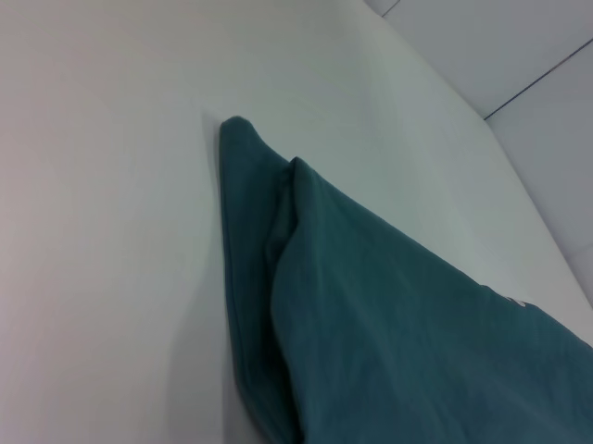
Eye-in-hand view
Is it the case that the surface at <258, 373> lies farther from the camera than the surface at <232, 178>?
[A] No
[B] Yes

A

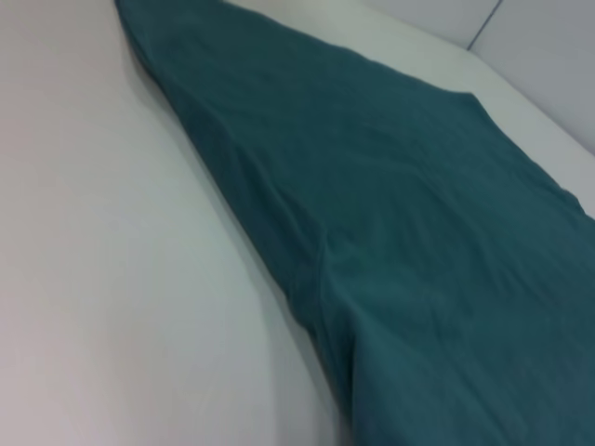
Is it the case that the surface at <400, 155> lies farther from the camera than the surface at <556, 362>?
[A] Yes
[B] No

A

